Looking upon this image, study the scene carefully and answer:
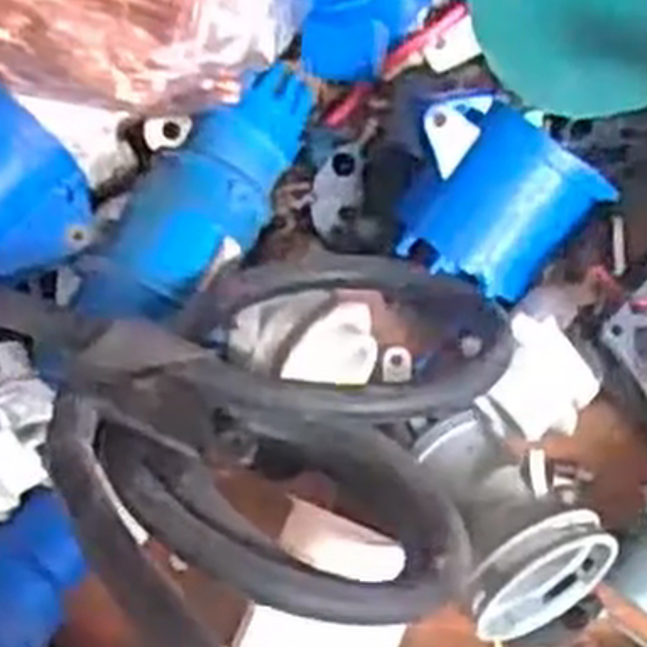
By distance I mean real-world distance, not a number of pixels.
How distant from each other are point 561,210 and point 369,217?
7.3cm

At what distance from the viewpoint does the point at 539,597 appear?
0.431 meters

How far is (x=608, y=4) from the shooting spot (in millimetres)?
460

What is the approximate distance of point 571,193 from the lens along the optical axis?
43.2 centimetres

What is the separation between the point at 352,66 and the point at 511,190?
0.070m

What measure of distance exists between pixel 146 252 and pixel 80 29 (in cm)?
7.4

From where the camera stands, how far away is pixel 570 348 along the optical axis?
0.426 metres

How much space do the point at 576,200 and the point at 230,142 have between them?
4.46 inches

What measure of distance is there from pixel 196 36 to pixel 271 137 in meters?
0.071

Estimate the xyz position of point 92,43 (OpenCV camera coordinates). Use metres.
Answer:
(-0.062, -0.075, 0.383)

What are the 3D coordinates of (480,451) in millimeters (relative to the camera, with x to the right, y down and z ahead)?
(50, 41, 425)

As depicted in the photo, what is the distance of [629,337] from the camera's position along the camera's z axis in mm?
404

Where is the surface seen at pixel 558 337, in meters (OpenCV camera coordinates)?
(0.075, 0.004, 0.425)

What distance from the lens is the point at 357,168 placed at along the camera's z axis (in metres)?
0.470

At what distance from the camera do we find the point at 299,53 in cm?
45.8

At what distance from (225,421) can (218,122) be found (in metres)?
0.119

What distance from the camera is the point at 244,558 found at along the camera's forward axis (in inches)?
13.10

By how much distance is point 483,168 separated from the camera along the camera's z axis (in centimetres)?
42.6
